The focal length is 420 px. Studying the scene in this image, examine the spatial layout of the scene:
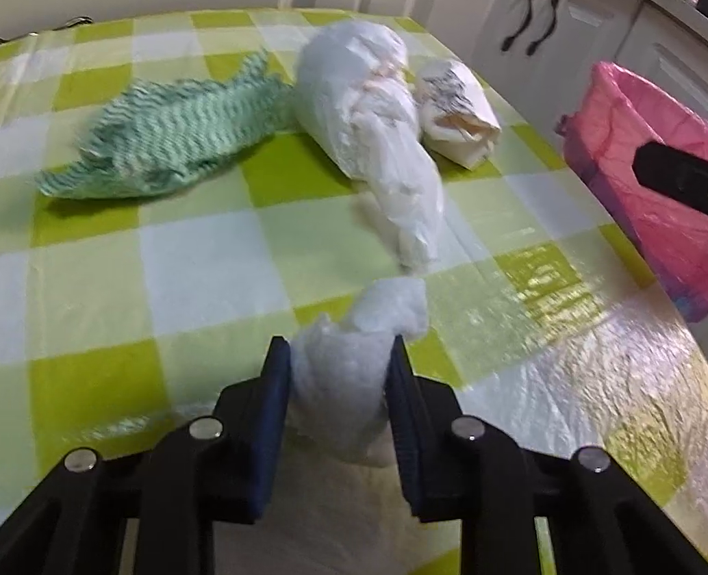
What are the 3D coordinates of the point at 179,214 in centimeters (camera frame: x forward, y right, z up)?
(18.6, -8.2, 3.3)

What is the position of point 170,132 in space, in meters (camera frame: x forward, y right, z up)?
(0.162, -0.080, 0.066)

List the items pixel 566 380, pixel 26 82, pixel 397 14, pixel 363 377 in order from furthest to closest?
pixel 397 14 → pixel 26 82 → pixel 566 380 → pixel 363 377

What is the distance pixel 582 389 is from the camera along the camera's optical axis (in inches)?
7.29

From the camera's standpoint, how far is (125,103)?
20.7 cm

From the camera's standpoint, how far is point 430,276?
202 mm

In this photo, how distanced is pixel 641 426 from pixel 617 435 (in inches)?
0.84

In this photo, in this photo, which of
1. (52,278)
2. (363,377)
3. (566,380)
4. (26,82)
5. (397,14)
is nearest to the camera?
(363,377)

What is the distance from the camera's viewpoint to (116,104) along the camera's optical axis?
20.1 cm

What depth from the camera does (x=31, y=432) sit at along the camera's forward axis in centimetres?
11.5

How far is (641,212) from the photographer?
0.262 m

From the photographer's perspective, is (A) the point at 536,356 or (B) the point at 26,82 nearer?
(A) the point at 536,356

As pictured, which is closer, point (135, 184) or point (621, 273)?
point (135, 184)

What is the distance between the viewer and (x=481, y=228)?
9.11 inches

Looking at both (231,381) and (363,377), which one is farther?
(231,381)

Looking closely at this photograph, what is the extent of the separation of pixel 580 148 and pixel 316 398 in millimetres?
319

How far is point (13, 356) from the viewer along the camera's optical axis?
0.127 meters

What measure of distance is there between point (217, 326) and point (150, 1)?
1.185 feet

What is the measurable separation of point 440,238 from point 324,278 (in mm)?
70

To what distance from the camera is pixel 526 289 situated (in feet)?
0.699

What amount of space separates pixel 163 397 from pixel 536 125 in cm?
84.5

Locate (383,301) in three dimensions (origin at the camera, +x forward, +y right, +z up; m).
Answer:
(0.122, 0.009, -0.004)

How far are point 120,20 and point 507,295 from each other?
397 millimetres
